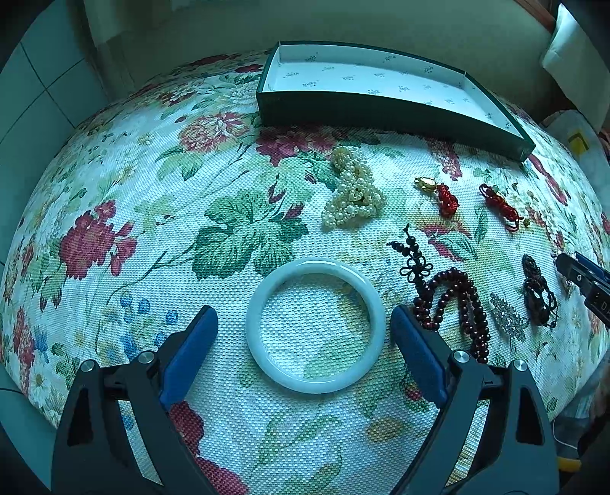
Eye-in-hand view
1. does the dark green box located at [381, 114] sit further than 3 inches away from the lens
yes
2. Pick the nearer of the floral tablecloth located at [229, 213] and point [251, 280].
point [251, 280]
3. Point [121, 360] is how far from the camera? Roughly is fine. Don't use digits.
four inches
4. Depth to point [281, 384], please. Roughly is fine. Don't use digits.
four inches
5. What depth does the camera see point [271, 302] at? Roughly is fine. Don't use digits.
five inches
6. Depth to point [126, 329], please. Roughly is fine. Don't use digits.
four inches
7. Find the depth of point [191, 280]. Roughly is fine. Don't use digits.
five inches
